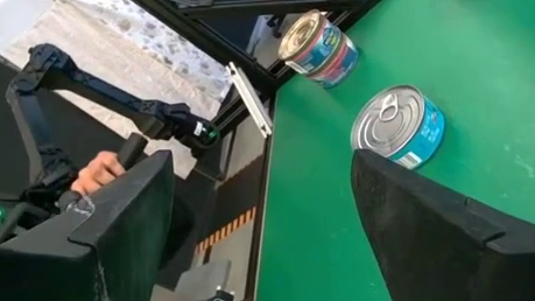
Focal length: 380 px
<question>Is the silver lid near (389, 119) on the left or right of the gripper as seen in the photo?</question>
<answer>Right.</answer>
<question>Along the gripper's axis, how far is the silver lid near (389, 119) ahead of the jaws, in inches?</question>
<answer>Roughly 9.5 inches.</answer>
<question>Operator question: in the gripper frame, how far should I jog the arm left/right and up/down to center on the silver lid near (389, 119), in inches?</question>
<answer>Right: 5.4 inches, then down: 3.4 inches.</answer>
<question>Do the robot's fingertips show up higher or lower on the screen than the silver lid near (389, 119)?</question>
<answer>Lower.</answer>
